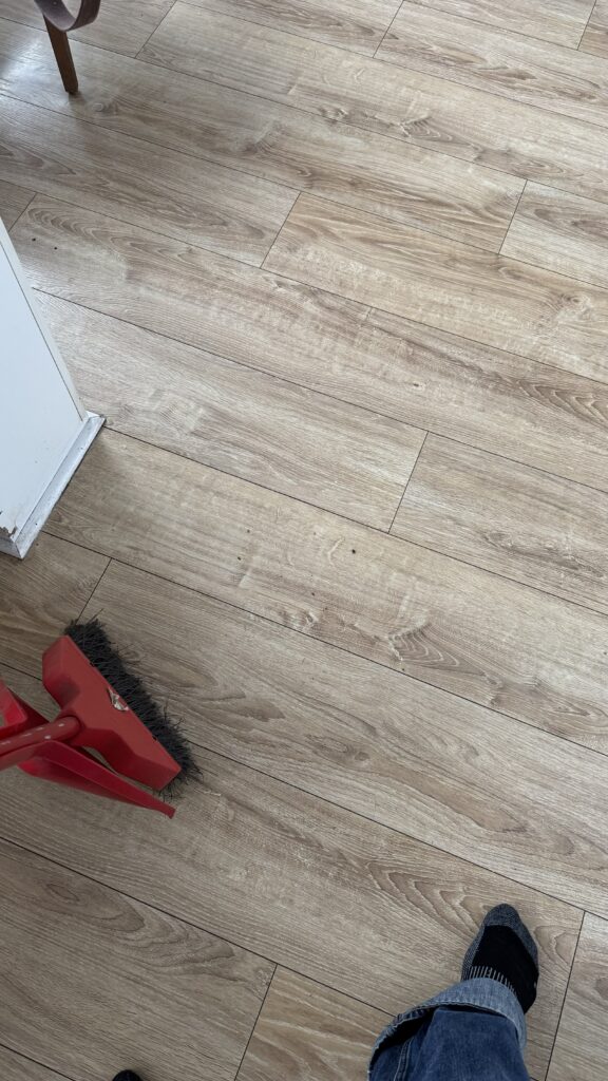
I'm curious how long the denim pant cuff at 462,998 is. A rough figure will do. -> 0.2 meters.
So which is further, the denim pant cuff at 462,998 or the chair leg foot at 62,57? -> The chair leg foot.
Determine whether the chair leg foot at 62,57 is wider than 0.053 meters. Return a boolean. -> False
